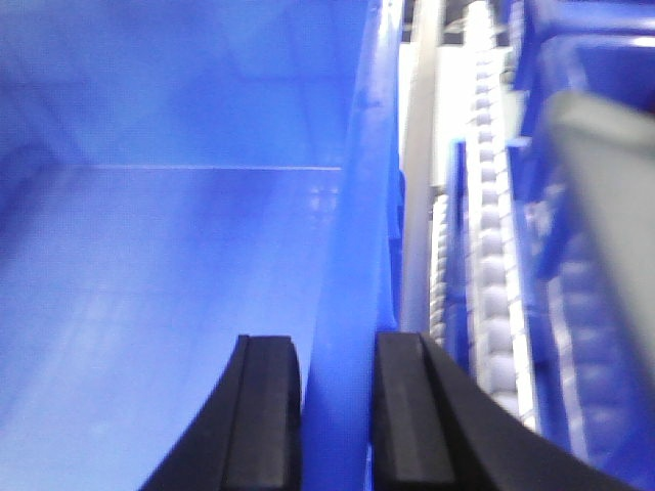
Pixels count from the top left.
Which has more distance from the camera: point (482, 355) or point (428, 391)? point (482, 355)
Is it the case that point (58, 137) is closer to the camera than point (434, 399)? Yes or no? no
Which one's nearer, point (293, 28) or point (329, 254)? point (329, 254)
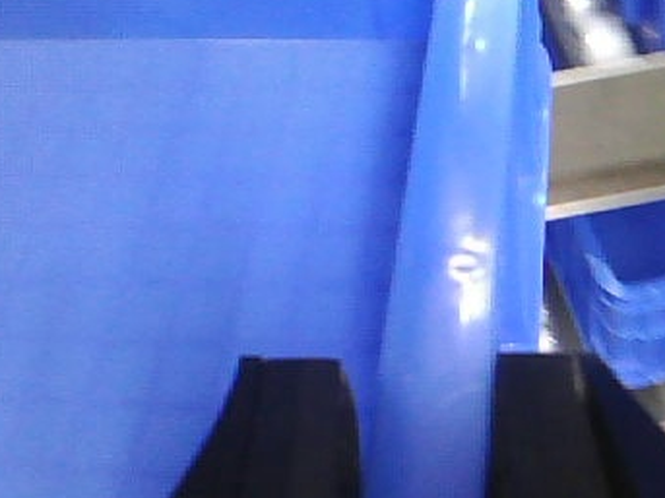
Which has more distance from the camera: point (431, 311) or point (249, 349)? point (249, 349)
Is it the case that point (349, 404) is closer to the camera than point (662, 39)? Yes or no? yes
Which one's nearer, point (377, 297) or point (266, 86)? point (377, 297)
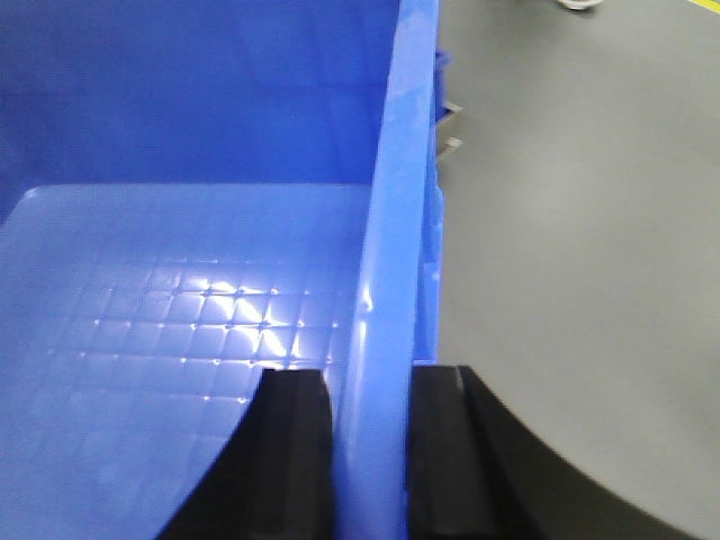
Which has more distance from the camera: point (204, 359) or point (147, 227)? point (147, 227)
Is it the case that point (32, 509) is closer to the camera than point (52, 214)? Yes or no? yes
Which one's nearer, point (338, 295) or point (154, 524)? point (154, 524)
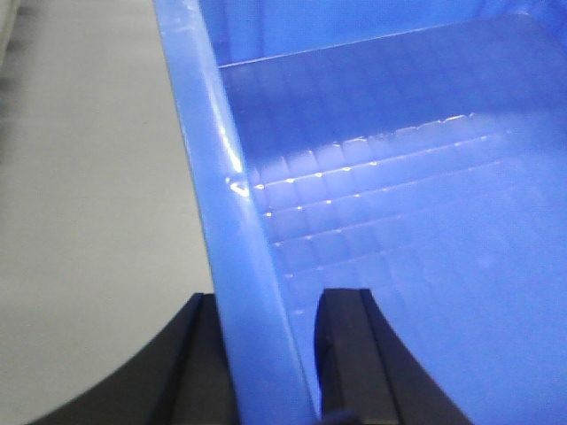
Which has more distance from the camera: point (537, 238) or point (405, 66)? point (405, 66)
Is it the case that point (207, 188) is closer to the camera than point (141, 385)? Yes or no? no
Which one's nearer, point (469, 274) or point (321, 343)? point (321, 343)
